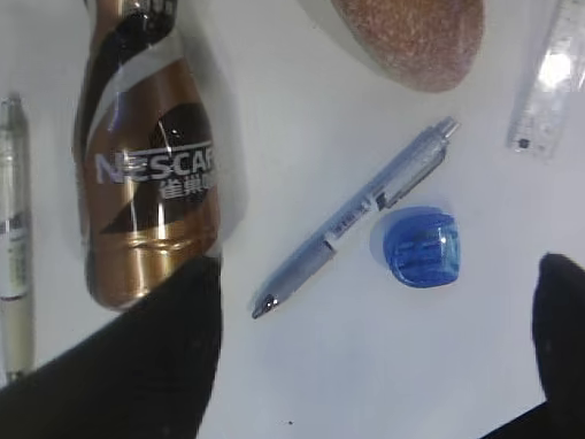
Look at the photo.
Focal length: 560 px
the ruler left/right from fingers = Right by 106 millimetres
left or right from the jaws to the blue sharpener = Right
the pen left-right offset from the gripper axis = Left by 9 millimetres
the pen along-axis offset from the jaw tips = 158 millimetres
the blue sharpener distance to camera = 292 millimetres
